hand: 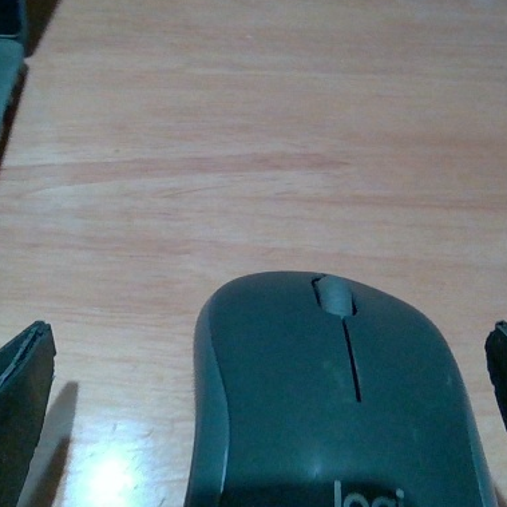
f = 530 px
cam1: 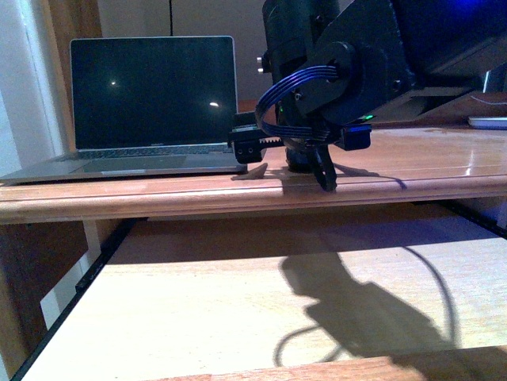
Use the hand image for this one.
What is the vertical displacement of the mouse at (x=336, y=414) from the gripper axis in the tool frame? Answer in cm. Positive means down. 0.4
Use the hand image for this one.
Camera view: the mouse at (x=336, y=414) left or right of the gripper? right
